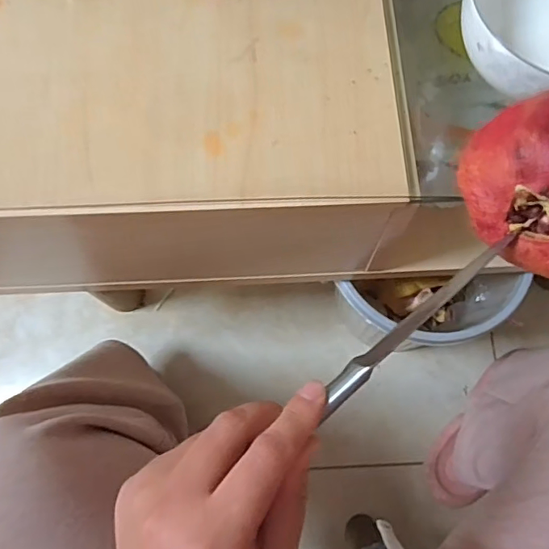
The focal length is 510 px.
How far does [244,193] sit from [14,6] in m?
0.252

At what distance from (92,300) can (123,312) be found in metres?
0.055

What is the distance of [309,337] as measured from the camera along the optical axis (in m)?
0.825

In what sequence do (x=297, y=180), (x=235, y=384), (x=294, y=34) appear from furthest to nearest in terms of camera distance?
1. (x=235, y=384)
2. (x=294, y=34)
3. (x=297, y=180)

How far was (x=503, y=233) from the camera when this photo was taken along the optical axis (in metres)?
0.244

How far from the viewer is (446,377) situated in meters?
0.803

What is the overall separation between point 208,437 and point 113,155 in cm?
22.6

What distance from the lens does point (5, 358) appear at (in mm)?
834

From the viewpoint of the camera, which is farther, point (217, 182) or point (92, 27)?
point (92, 27)

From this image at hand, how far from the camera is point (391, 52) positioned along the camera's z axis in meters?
0.391

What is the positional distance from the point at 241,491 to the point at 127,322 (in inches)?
26.39

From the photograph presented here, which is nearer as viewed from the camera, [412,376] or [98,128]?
[98,128]

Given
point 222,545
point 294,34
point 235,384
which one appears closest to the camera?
point 222,545

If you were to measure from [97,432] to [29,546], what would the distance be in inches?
3.46

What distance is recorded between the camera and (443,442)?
75.4 cm

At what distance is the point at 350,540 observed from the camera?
746 mm

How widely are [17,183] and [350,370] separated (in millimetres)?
271

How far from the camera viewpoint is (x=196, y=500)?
21.4 cm

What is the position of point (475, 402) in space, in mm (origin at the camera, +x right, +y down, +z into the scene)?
(288, 181, 730)

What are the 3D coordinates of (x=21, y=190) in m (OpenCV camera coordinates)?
(-0.176, -0.059, 0.364)

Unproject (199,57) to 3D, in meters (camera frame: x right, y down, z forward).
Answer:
(-0.059, -0.170, 0.389)

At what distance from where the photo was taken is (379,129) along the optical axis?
36.7 centimetres
